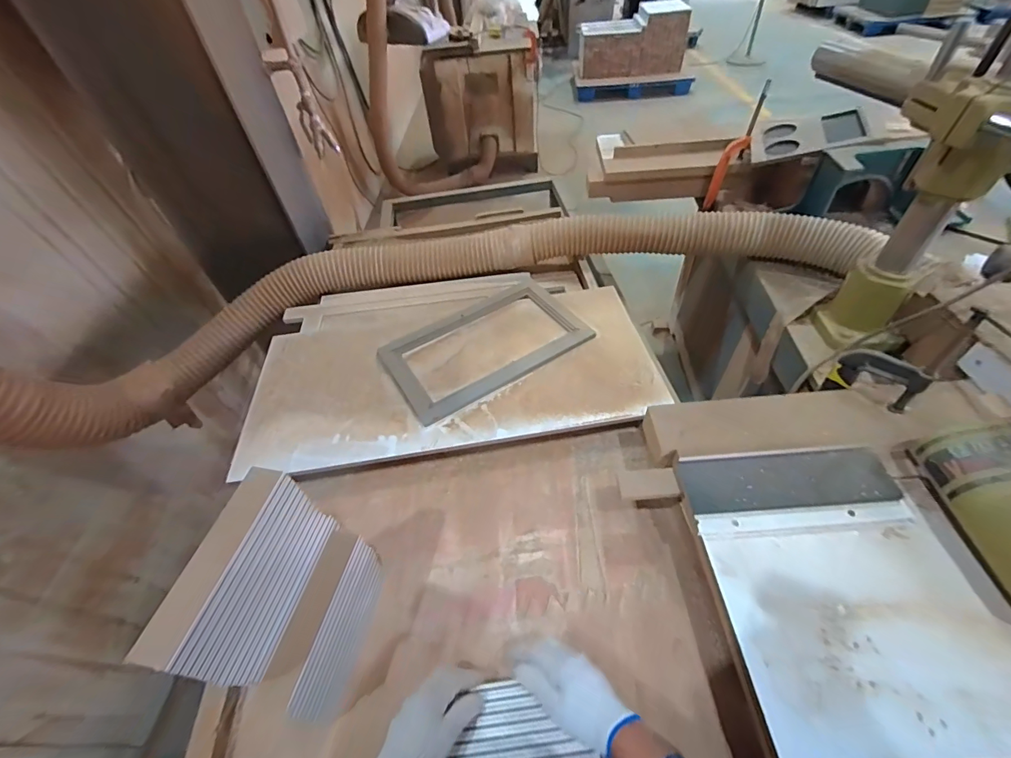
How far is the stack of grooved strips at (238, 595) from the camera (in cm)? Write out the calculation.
Endpoints: (287, 474), (212, 685)
Real size ≈ 28.0 cm
Apparent size = sqrt((287 - 212)^2 + (685 - 474)^2) = 224 px
Focal length ≈ 430 px
Distance from the camera = focal length * real size / apparent size = 430 * 28.0 / 224 = 53.8 cm
